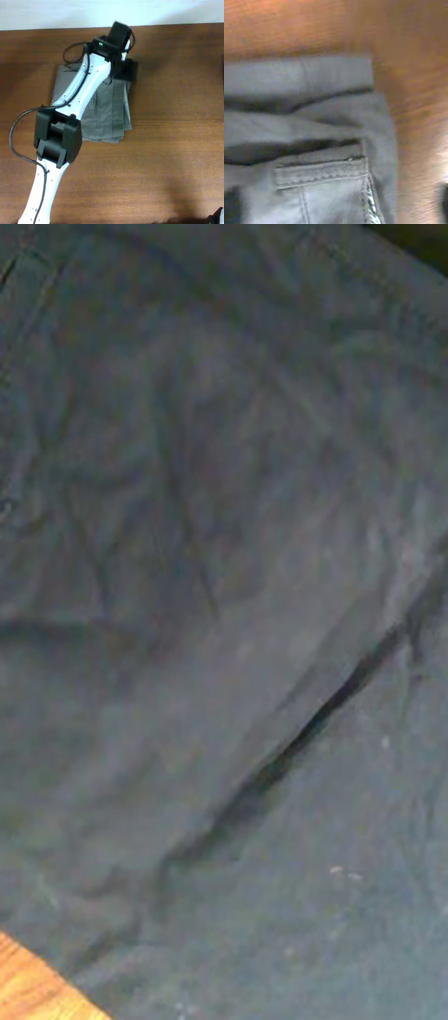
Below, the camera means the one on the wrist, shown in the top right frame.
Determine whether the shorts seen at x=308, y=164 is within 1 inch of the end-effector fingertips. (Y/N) N
